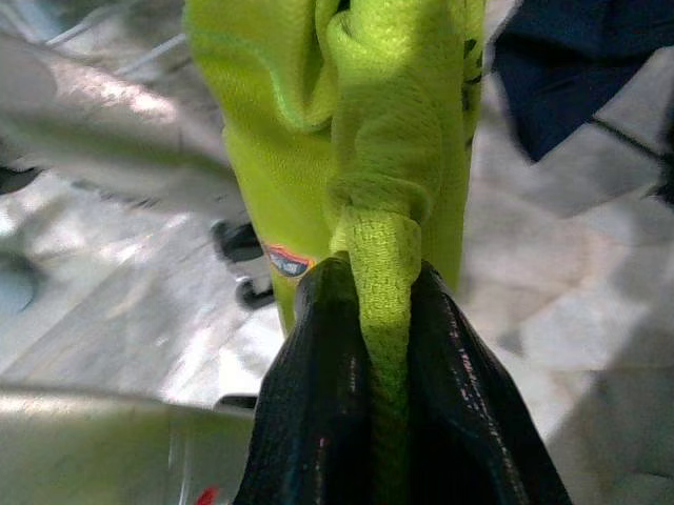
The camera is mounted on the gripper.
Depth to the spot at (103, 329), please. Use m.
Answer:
0.91m
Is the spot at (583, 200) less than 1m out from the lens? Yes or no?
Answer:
Yes
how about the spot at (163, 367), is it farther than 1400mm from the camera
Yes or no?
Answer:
No
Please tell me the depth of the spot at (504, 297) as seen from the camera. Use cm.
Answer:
77cm
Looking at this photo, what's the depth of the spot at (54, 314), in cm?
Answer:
94cm
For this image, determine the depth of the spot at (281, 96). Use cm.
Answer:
11cm
